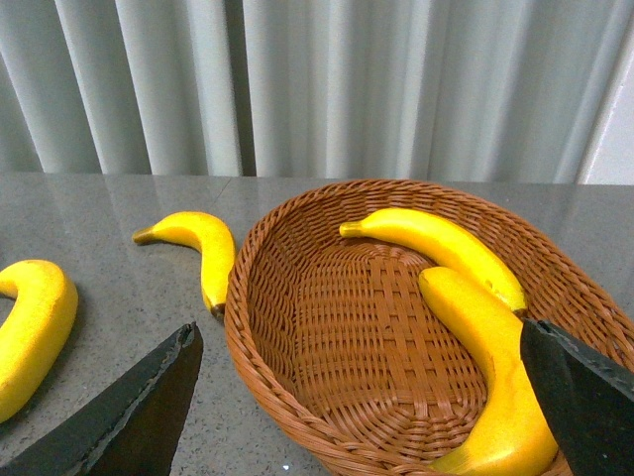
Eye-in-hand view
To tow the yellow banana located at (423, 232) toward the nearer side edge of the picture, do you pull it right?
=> yes
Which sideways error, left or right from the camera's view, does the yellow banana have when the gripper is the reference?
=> right
